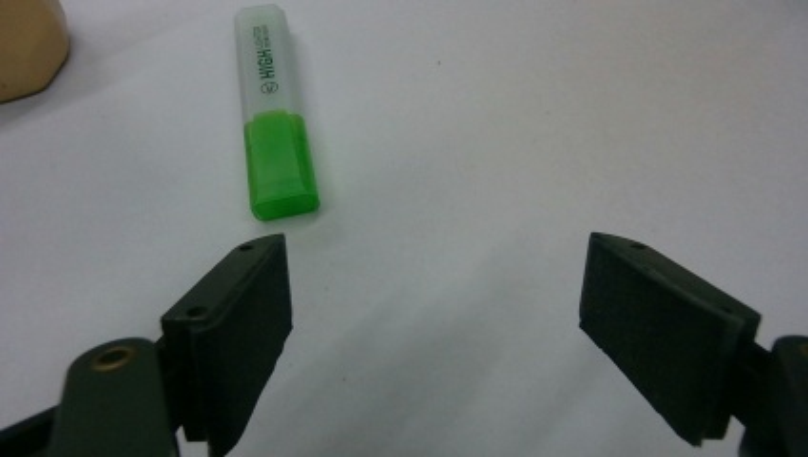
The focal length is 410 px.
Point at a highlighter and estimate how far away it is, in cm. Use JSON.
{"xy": [281, 183], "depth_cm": 15.0}
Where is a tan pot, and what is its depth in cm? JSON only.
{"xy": [35, 42], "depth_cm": 17.6}
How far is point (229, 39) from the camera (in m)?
0.21
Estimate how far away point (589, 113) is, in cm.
19.0
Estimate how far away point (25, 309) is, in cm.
13.4
